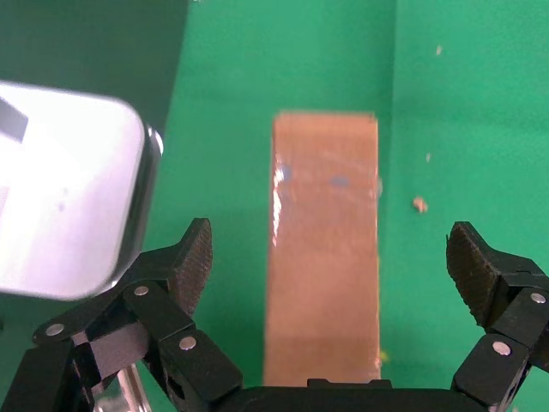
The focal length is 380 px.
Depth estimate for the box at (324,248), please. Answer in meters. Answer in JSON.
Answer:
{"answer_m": 0.172}
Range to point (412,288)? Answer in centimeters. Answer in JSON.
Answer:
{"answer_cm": 37.7}
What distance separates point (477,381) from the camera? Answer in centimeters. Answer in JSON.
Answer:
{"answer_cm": 7.1}
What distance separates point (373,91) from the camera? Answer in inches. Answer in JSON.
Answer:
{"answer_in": 16.7}
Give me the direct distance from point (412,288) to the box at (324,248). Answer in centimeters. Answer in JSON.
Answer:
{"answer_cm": 24.7}
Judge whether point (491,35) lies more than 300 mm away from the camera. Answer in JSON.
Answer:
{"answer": true}
